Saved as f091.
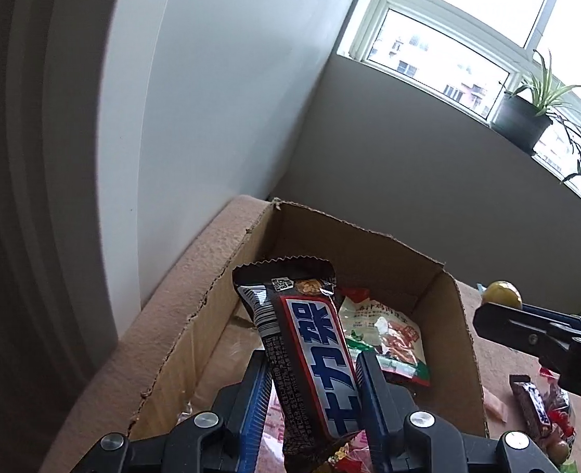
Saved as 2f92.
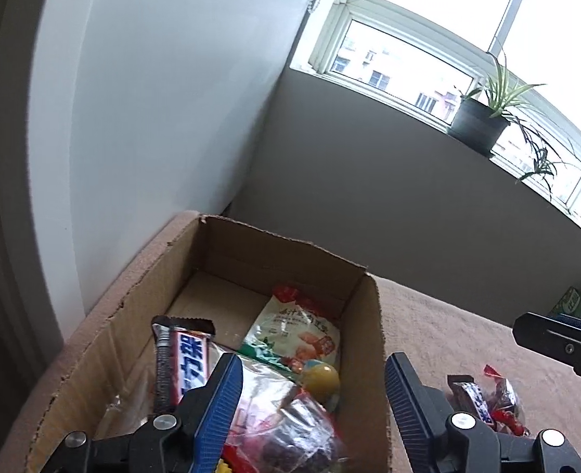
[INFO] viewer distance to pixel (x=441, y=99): 129.9cm
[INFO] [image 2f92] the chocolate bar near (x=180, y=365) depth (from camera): 14.7cm
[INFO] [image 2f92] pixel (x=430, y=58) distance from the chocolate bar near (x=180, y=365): 156.6cm
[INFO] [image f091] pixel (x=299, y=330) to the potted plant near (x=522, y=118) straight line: 80.7cm
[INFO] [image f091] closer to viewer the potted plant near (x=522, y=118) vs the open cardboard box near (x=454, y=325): The open cardboard box
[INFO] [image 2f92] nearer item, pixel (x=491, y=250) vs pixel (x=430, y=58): Pixel (x=491, y=250)
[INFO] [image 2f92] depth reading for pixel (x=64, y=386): 11.1cm
